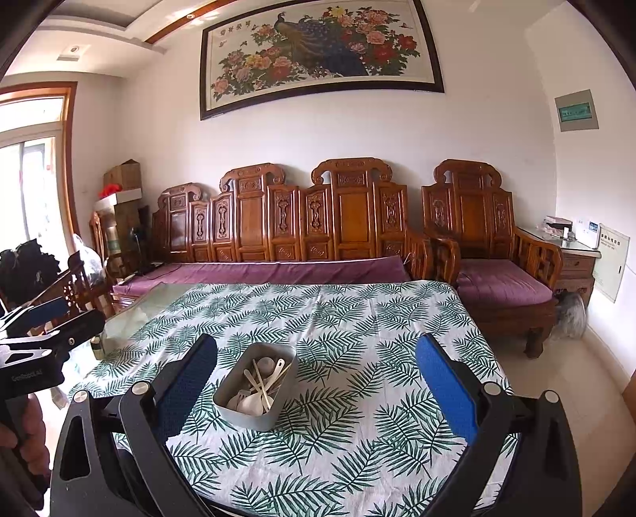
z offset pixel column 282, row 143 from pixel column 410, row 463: 1.30 metres
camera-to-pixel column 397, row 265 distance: 1.37 metres
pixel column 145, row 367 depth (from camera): 0.51 metres
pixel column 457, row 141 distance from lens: 1.33 metres
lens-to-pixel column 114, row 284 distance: 1.42 metres
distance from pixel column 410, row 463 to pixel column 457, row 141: 1.74 metres
